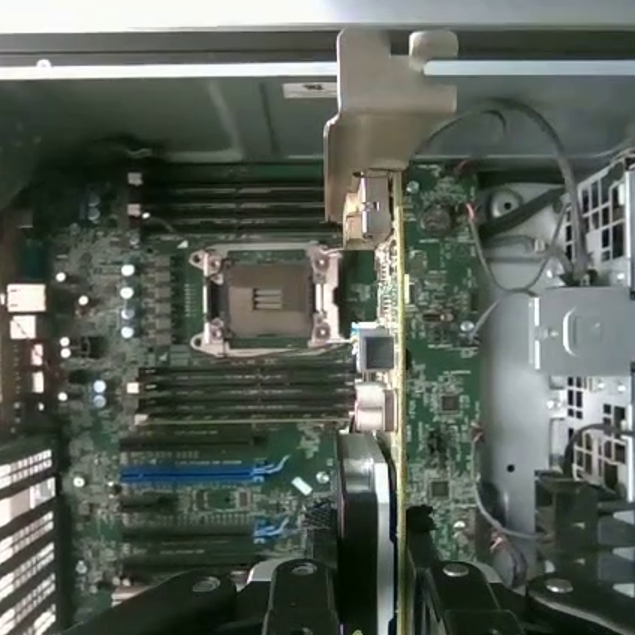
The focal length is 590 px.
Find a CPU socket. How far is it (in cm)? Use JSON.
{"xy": [268, 292], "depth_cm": 39.7}
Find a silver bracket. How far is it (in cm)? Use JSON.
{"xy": [587, 331], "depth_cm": 32.1}
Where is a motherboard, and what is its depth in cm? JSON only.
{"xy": [208, 304], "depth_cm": 39.4}
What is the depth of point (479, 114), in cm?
31.6
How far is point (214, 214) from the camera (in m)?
0.395
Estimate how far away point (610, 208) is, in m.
0.345
